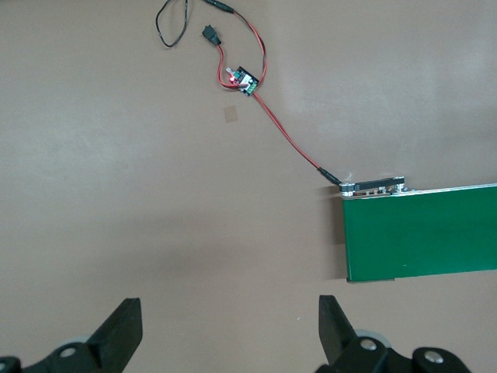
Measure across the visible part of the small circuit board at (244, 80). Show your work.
True span ≈ 6.5 cm
Edges: (228, 67), (254, 89)
Apparent span = √((254 − 228)² + (89 − 67)²) = 34 px
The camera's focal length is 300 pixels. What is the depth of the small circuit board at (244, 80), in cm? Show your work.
Distance from the camera = focal length × true span / apparent span = 300 × 6.5 / 34 = 57.4 cm
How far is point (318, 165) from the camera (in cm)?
58.3
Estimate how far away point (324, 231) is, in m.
0.598
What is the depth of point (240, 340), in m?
0.634
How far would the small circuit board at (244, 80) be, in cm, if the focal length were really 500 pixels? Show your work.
Distance from the camera = focal length × true span / apparent span = 500 × 6.5 / 34 = 95.6 cm
